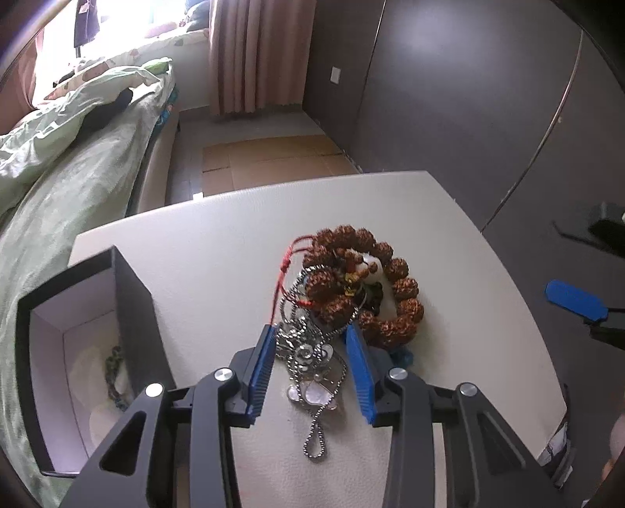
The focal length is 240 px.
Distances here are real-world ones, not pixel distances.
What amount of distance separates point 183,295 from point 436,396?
16.4 cm

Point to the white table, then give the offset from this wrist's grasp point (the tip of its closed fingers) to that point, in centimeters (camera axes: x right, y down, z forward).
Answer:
[219,250], offset (-7.3, -4.8, 4.8)

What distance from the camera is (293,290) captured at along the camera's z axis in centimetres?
14.8

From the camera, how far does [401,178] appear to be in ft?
0.874

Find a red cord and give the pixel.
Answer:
(284, 265)

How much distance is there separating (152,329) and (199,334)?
1.28 inches

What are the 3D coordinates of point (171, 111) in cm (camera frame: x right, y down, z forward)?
(-65.3, -72.0, 78.8)

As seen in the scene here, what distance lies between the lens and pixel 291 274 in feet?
0.576

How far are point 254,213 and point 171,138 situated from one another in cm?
101.1

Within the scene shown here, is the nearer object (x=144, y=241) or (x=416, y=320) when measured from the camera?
(x=416, y=320)

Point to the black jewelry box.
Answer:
(78, 352)

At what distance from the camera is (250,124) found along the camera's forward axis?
1.222 m

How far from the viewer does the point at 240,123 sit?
122.7 centimetres

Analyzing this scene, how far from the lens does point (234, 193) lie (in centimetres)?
21.7

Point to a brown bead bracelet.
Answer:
[405, 288]

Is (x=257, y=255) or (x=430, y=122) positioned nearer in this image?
(x=257, y=255)

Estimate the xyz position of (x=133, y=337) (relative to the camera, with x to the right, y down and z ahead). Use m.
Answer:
(-0.089, 0.035, 0.090)

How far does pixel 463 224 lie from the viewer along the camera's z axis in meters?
0.236

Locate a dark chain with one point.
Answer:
(113,375)

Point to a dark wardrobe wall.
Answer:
(449, 98)

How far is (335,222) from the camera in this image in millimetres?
210

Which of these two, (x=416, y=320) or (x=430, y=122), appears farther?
(x=430, y=122)

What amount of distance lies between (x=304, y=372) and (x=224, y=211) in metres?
0.152
